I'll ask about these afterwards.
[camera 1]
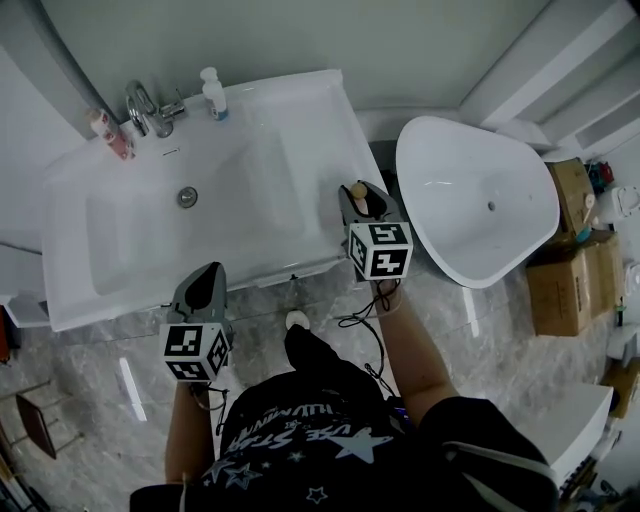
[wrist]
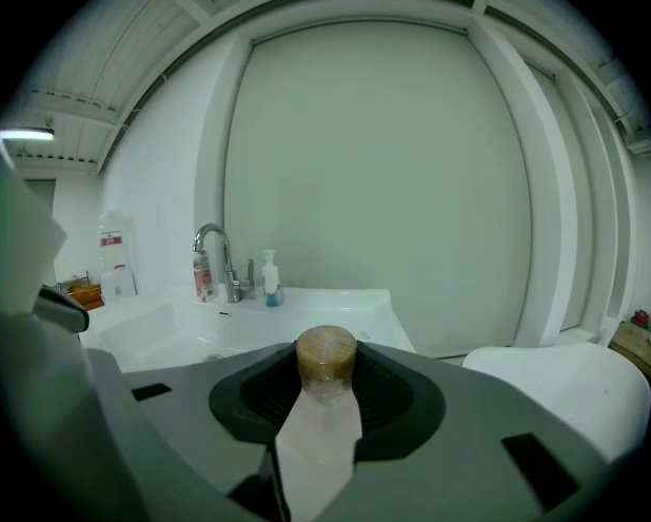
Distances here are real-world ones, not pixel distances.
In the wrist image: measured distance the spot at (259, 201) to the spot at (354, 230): 447mm.
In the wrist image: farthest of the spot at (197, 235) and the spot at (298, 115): The spot at (298, 115).
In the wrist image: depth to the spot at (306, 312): 450mm.
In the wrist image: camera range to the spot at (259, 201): 676mm.
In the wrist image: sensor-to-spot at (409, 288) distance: 603mm.
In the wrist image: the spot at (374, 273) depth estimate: 623mm.
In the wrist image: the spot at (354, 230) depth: 617mm.
